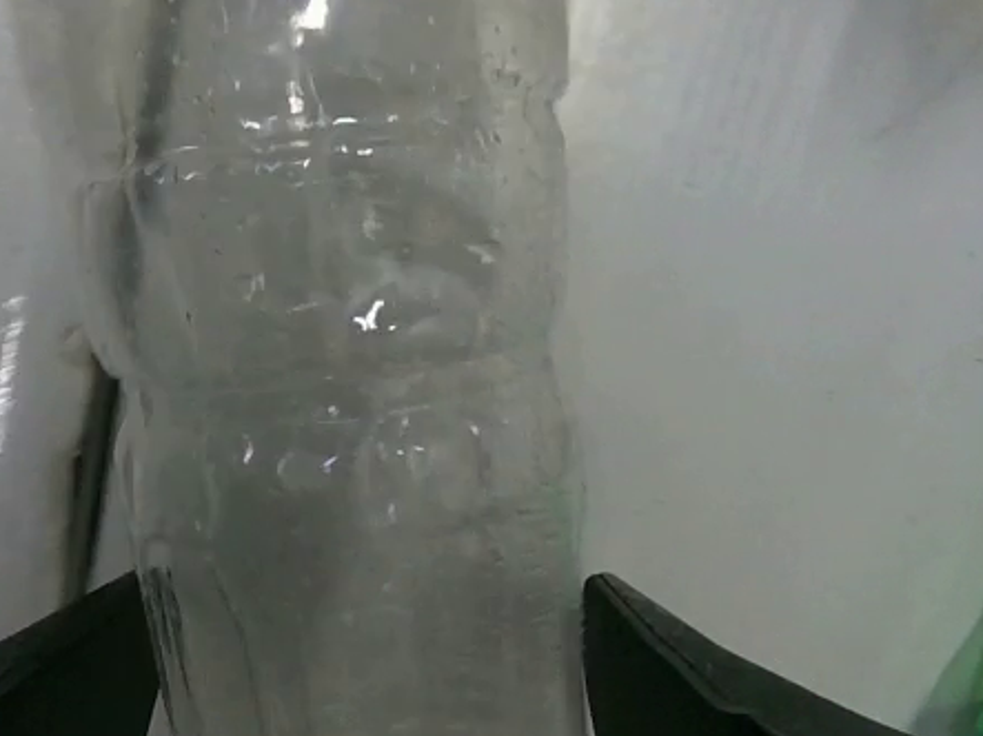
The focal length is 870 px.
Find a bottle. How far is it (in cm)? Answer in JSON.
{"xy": [327, 240], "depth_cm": 13.5}
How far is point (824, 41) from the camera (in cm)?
13.4
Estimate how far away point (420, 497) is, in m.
0.145
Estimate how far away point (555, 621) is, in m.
0.161
